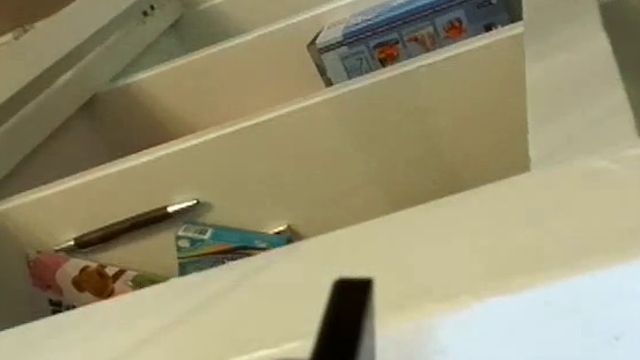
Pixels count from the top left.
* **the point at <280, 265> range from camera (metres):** 0.287
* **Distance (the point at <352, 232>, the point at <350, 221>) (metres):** 0.390
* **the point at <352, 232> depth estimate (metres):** 0.285
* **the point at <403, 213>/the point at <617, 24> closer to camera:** point at <403, 213>
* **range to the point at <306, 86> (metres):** 0.920
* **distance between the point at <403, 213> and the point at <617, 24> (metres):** 0.352
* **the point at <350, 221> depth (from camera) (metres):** 0.674
